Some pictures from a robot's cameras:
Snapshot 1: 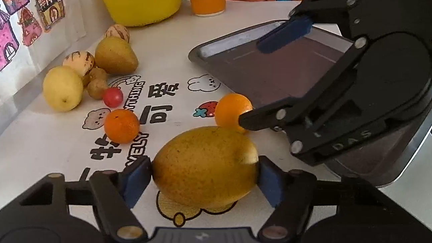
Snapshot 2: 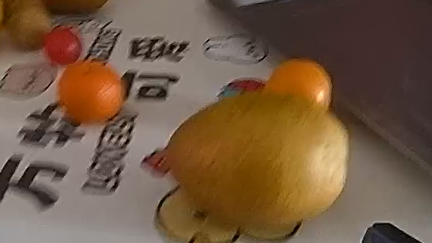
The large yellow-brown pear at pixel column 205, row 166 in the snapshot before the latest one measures 0.061m across.
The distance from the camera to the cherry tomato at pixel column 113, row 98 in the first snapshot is 0.267m.
